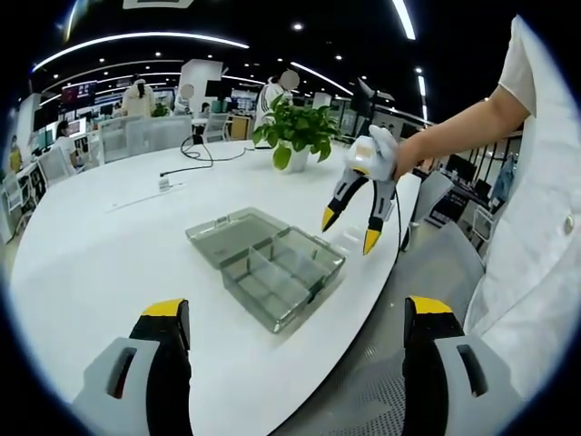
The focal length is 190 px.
In the depth comparison of the spot at pixel [345, 193] and the spot at pixel [223, 317], the closer one is the spot at pixel [223, 317].
The distance from the camera to the spot at pixel [244, 123] minus the distance to the spot at pixel [236, 302] comes out to 415cm.
Checking the spot at pixel [290, 357] against the spot at pixel [290, 220], the farther from the camera turns out to be the spot at pixel [290, 220].
The spot at pixel [425, 224] has a depth from the camera of 233cm.
A string stretched from the spot at pixel [345, 193] to the spot at pixel [223, 317] would measure 28cm.
